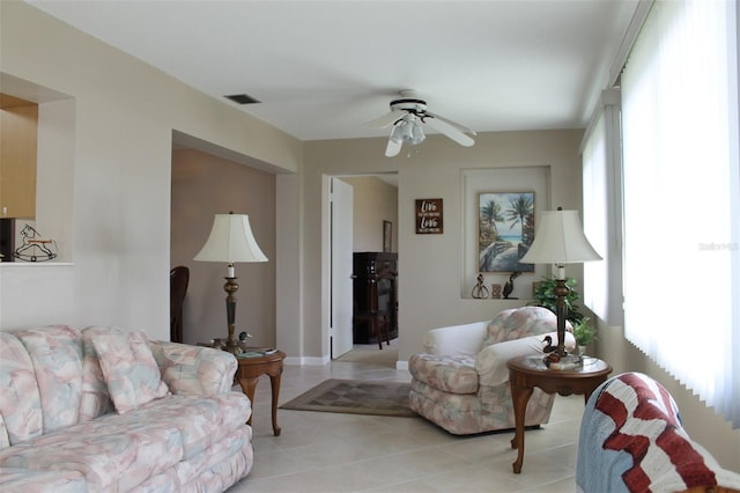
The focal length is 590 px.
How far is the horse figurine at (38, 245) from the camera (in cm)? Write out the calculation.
Opposite edges: (13, 252), (57, 252)
Actual size ≈ 25.1 cm
Size in pixels = 57 − 13 = 44 px
Distance = focal length × actual size / size in pixels = 590 × 25.1 / 44 = 336.6 cm
